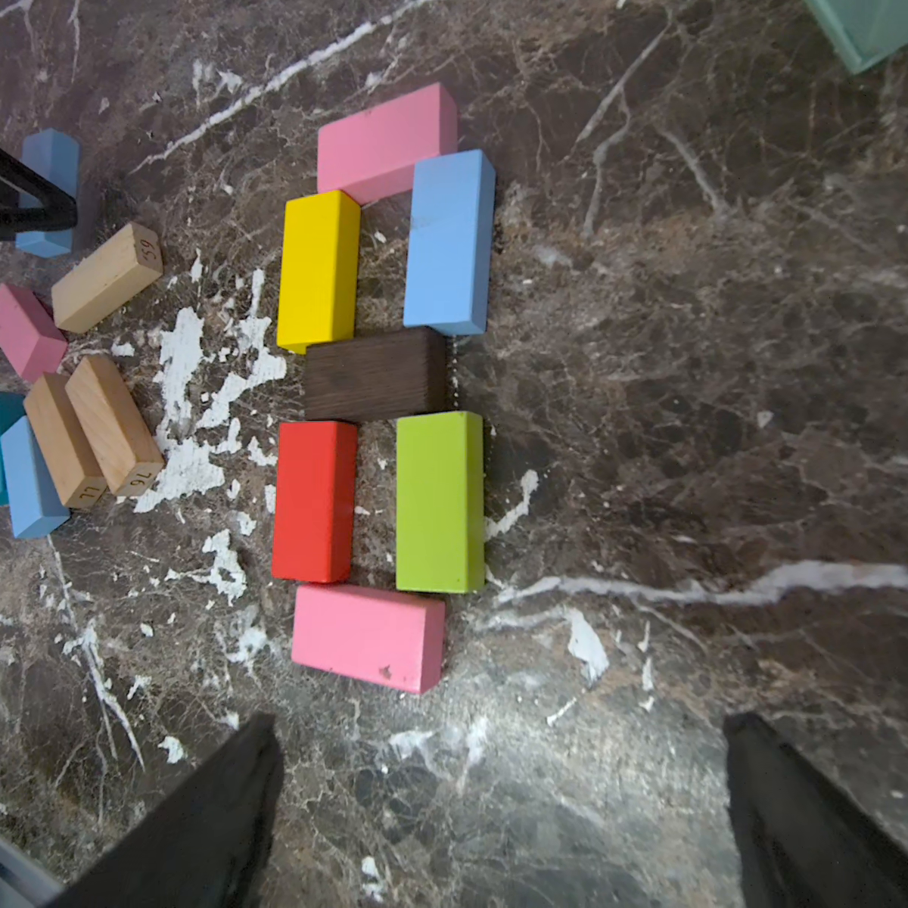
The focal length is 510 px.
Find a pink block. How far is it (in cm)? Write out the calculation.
Pixel: (377, 143)
Endpoints: (317, 176), (457, 123)
Size in pixels = √((457 − 317)² + (176 − 123)²) = 150 px
Real size ≈ 6.3 cm
Depth = focal length × real size / size in pixels = 510 × 6.3 / 150 = 21.4 cm
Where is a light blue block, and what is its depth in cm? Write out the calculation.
Pixel: (452, 209)
Endpoints: (444, 332), (456, 154)
Size in pixels = √((456 − 444)² + (332 − 154)²) = 178 px
Real size ≈ 6.2 cm
Depth = focal length × real size / size in pixels = 510 × 6.2 / 178 = 17.8 cm
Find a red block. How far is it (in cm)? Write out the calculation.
Pixel: (311, 505)
Endpoints: (276, 499), (354, 504)
Size in pixels = √((354 − 276)² + (504 − 499)²) = 78 px
Real size ≈ 3.3 cm
Depth = focal length × real size / size in pixels = 510 × 3.3 / 78 = 21.6 cm
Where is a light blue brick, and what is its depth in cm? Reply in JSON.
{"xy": [48, 149], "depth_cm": 27.9}
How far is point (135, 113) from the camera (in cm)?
29.9
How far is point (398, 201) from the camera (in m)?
0.22
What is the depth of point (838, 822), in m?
0.07
